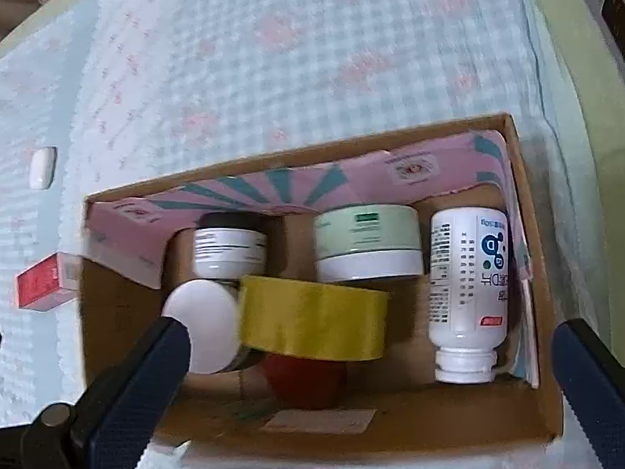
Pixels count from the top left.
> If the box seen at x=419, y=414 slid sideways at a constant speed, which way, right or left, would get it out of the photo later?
Left
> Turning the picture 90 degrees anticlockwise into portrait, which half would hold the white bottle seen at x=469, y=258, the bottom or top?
Top
